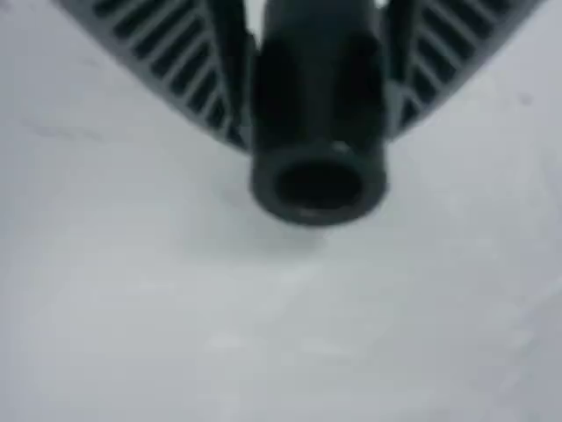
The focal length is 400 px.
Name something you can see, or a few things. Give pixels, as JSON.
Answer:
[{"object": "black sleeve", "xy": [318, 132]}]

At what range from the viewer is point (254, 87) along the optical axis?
95 millimetres
